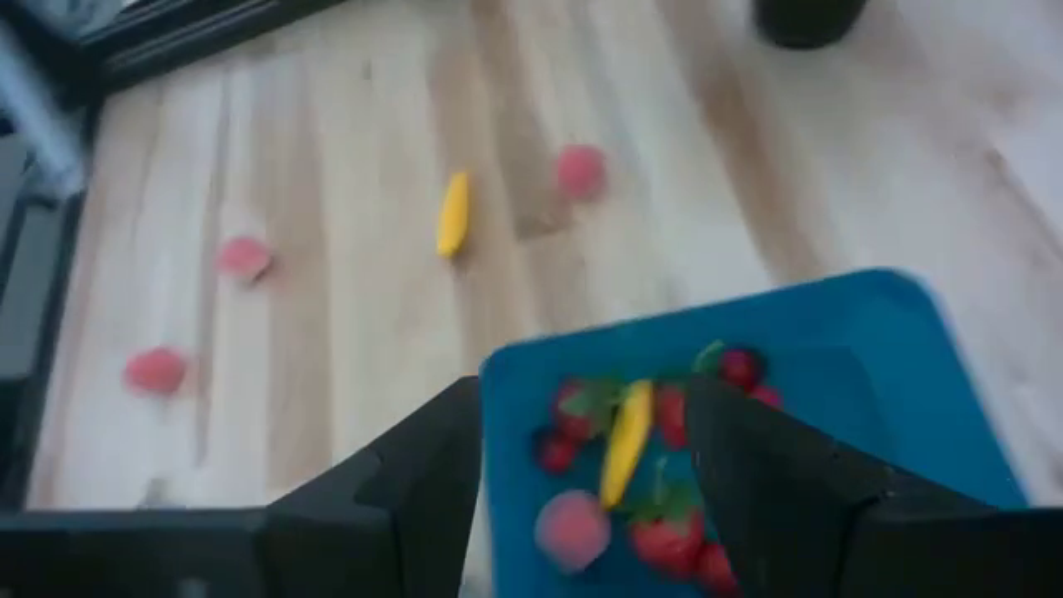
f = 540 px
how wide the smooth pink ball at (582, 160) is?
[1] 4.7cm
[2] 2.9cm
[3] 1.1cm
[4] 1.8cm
2
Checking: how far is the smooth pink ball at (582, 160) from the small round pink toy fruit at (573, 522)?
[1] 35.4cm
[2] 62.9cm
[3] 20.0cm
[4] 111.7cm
3
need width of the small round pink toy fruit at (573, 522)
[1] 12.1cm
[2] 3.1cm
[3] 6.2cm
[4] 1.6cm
2
